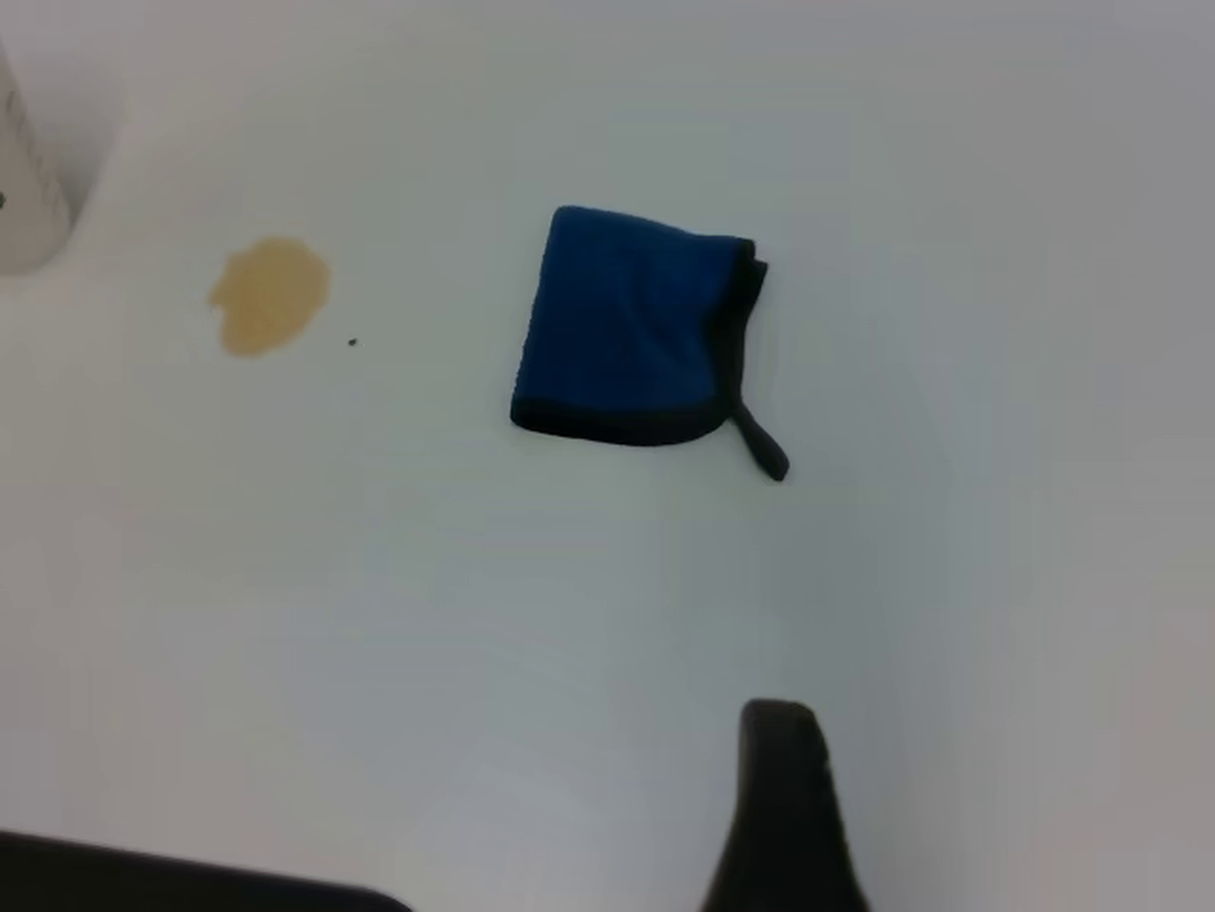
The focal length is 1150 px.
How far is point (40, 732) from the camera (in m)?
0.47
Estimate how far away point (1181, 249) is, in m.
0.59
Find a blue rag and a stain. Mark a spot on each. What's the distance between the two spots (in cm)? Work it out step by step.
Blue rag: at (642, 304), depth: about 56.0 cm
Stain: at (272, 289), depth: about 57.7 cm
Gap across the image: about 18.4 cm
Depth gap = 57.7 - 56.0 = 1.7 cm
Distance = sqrt(gap across the image^2 + depth gap^2) = sqrt(18.4^2 + 1.7^2) = 18.5 cm
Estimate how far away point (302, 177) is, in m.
0.61
